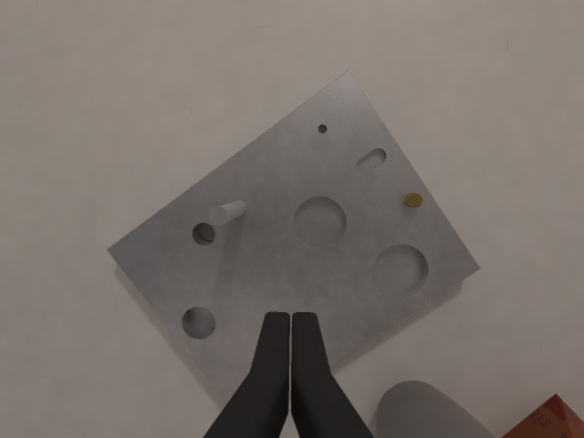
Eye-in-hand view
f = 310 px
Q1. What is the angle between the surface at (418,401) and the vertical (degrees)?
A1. 12

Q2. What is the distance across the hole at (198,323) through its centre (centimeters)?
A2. 2

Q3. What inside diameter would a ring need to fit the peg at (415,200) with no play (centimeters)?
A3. 1

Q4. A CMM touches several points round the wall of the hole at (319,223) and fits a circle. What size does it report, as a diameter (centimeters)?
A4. 3

